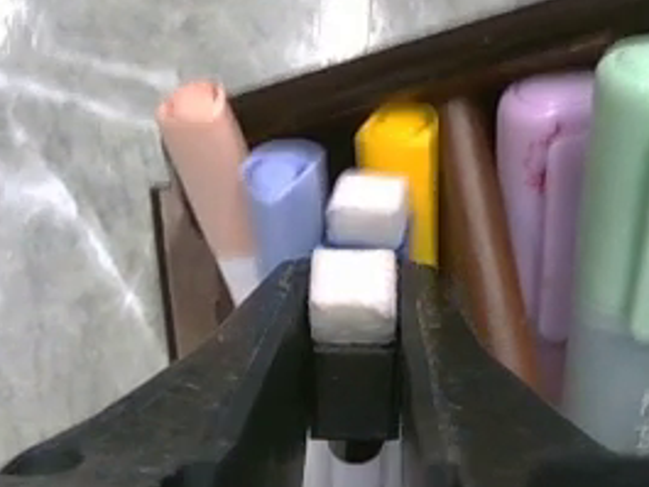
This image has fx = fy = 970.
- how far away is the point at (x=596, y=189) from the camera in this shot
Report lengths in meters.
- 0.139m.
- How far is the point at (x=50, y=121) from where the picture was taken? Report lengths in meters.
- 0.263m.
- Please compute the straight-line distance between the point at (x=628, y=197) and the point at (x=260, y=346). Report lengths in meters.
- 0.058m.
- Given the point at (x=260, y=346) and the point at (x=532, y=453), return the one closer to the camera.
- The point at (x=532, y=453).
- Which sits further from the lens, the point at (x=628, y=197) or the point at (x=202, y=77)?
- The point at (x=202, y=77).
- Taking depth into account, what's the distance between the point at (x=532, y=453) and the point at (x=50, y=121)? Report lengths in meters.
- 0.212m.
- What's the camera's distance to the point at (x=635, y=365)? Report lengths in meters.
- 0.152m.
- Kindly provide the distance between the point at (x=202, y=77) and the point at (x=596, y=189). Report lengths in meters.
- 0.154m.
